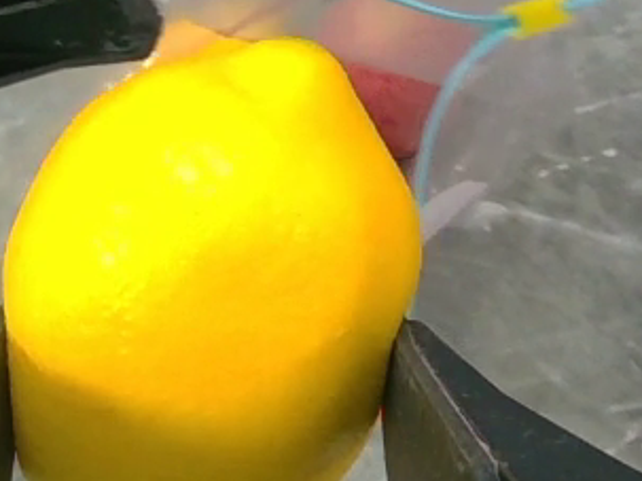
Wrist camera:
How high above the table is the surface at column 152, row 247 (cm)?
Its height is 30.4 centimeters.
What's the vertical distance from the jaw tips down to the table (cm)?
The tips are 27.0 centimeters up.
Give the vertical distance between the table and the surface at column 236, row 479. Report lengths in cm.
It's 28.4 centimeters up.
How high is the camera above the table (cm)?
The camera is at 41.0 centimeters.
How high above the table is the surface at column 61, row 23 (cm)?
Its height is 22.5 centimeters.
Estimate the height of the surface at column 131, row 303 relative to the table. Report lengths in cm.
Its height is 30.3 centimeters.
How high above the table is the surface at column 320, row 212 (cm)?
It's 29.5 centimeters up.
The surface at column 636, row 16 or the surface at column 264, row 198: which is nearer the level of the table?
The surface at column 636, row 16 is lower.
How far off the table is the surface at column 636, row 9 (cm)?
Its height is 0.0 centimeters.
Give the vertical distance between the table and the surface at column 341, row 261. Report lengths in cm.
It's 29.1 centimeters up.
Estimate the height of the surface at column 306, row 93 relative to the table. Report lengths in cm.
Its height is 29.4 centimeters.
